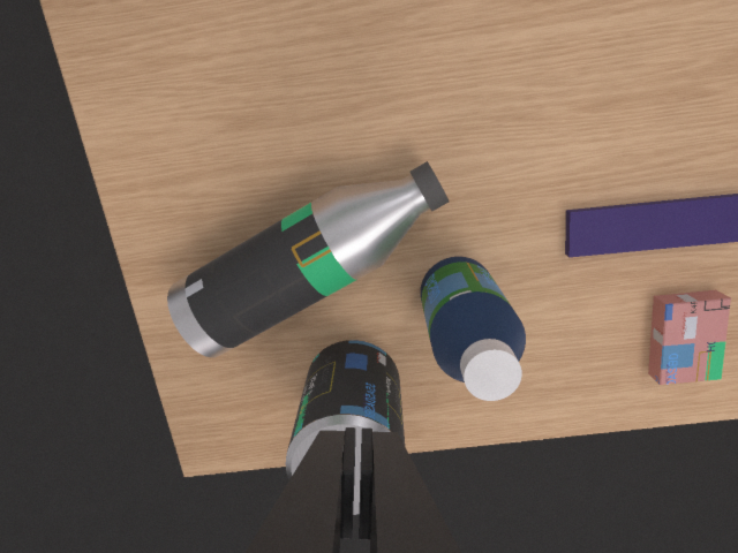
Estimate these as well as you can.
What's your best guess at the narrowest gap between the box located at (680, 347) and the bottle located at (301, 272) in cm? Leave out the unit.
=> 17.9
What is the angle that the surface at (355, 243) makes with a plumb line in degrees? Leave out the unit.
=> 85
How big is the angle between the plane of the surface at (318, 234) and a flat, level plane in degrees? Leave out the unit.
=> 26
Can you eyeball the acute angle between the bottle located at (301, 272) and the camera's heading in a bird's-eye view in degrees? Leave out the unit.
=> 57
